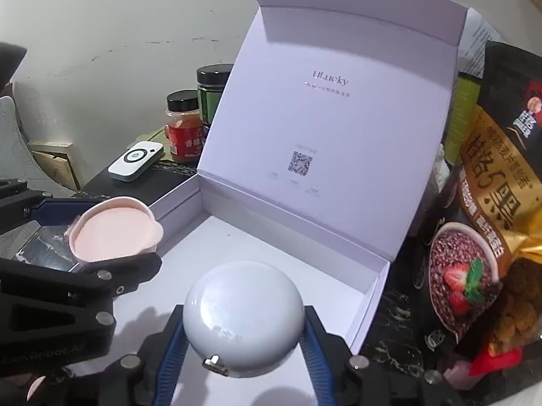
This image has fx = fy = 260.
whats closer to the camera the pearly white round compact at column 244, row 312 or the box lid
the pearly white round compact
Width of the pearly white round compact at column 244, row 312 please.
4.7 centimeters
